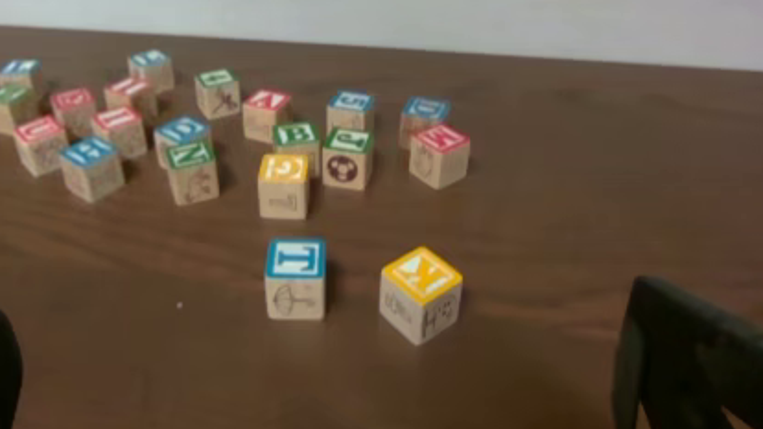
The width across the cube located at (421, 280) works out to 4.5 cm.
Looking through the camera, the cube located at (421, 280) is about 29.7 cm away.
